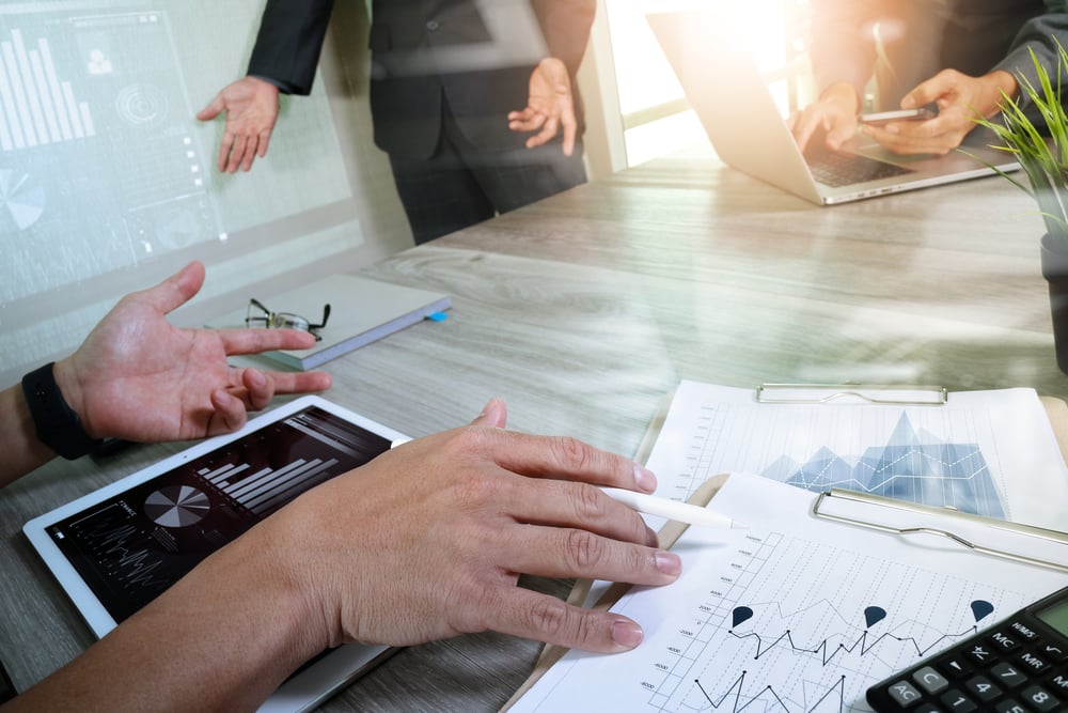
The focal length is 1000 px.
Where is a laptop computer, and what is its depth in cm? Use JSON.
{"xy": [771, 138], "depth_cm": 84.3}
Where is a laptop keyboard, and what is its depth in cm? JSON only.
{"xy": [850, 169], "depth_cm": 90.2}
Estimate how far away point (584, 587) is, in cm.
46.3
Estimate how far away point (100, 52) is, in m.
0.997
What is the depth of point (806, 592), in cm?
43.4
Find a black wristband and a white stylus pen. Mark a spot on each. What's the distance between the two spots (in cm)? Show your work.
Black wristband: pixel (55, 416), depth ≈ 62.5 cm
White stylus pen: pixel (656, 506), depth ≈ 46.5 cm
Offset across the image ≈ 35.7 cm
Depth offset = 62.5 − 46.5 = 16.0 cm
Total distance = √(offset across the image² + depth offset²) = √(35.7² + 16.0²) = 39.1 cm
